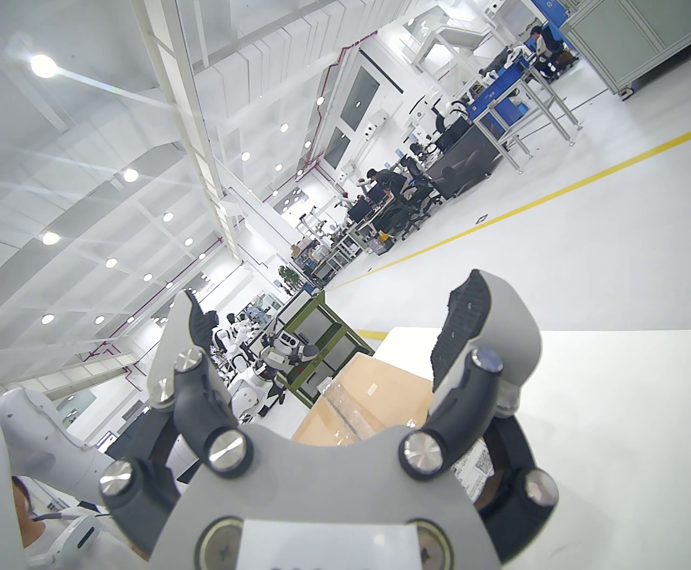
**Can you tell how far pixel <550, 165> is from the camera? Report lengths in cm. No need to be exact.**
225 centimetres

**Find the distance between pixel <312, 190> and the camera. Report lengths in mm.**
5825 millimetres

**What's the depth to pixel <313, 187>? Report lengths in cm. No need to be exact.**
584 centimetres

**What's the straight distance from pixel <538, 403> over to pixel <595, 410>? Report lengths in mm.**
75 millimetres

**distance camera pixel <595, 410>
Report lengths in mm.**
290 millimetres

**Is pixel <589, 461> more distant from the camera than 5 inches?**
yep

